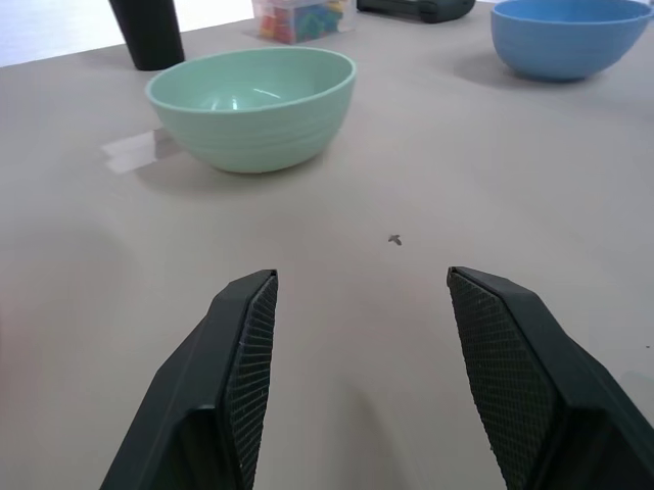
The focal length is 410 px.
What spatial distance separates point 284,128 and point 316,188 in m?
0.05

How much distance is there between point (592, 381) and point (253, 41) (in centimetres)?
65.8

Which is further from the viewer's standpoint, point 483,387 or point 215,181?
point 215,181

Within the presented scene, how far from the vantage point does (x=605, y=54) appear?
350mm

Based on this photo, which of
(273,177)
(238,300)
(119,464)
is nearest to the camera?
(119,464)

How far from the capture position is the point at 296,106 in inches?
8.95

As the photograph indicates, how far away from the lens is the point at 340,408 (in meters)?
0.14

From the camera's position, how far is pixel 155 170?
310 mm

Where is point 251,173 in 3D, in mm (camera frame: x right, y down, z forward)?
(-50, -50, 275)

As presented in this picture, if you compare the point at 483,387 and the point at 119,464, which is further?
the point at 483,387

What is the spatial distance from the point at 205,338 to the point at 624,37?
1.393ft

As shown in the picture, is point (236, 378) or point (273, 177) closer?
point (236, 378)

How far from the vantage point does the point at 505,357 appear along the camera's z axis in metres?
0.07

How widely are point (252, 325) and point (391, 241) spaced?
0.15 metres

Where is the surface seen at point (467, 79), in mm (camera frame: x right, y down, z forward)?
(150, -179, 426)

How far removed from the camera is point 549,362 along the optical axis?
6.2cm

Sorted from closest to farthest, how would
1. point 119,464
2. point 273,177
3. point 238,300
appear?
point 119,464 < point 238,300 < point 273,177

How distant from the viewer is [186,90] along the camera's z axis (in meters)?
0.30

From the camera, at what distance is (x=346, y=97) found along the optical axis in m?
0.25

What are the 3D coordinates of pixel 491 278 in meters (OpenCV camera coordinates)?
(0.037, 0.007, 0.090)

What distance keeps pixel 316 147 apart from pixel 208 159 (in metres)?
0.07

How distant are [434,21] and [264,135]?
532 millimetres

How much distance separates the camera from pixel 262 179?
28.4cm
